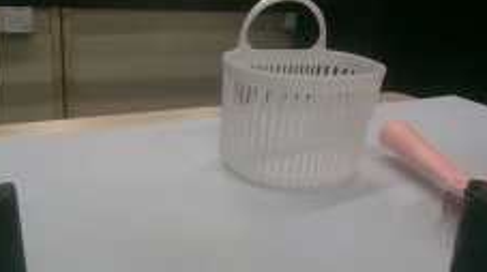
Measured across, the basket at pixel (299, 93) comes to 119 mm.
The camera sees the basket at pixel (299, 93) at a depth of 333 mm.
